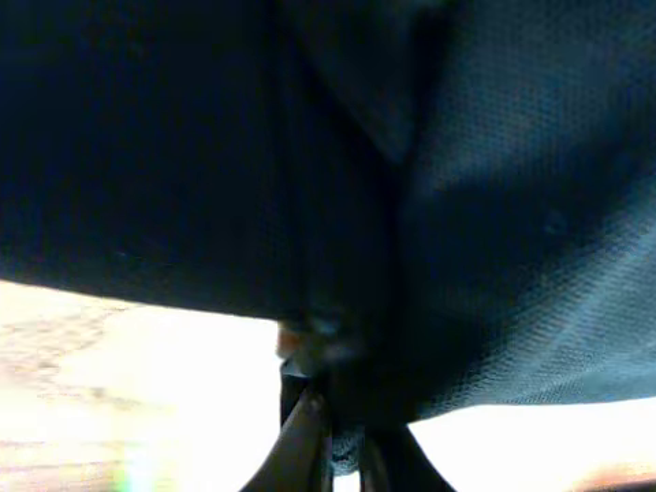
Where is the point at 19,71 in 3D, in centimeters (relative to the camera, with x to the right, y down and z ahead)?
(-4.2, -2.4, 6.2)

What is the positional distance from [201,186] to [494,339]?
0.200 feet

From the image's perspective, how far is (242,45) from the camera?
0.065m

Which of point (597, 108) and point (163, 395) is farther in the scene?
point (163, 395)

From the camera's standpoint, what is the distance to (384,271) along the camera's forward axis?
0.086m

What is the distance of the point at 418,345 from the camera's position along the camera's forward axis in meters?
0.089

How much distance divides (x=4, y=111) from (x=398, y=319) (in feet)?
0.240

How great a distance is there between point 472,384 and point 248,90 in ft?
0.225

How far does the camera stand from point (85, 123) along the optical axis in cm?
6.7

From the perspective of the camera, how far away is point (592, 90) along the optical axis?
66 millimetres

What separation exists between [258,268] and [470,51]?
0.052 meters

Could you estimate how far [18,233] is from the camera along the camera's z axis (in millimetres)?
76

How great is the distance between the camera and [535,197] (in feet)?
0.248

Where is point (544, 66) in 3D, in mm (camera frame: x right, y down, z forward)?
(32, -27, 64)

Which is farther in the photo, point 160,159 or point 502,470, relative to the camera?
point 502,470

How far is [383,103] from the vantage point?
7.3cm

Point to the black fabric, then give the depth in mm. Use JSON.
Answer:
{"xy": [548, 205], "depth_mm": 76}

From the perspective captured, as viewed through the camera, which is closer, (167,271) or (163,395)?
(167,271)
